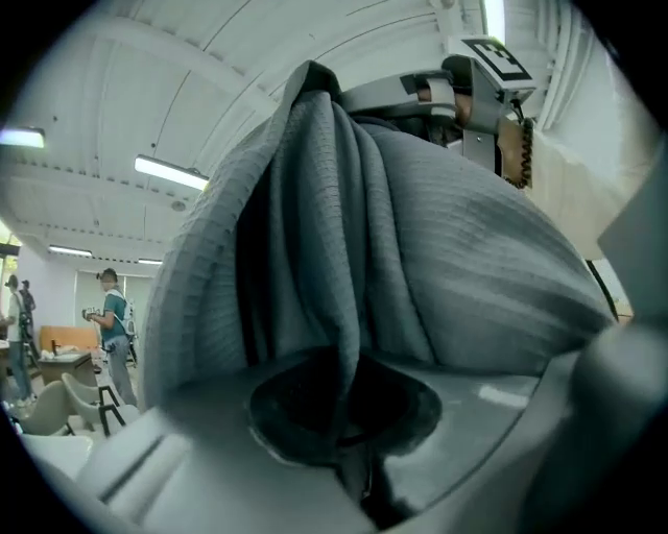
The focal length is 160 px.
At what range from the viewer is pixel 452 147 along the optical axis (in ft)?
4.613

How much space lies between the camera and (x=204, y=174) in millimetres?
1488
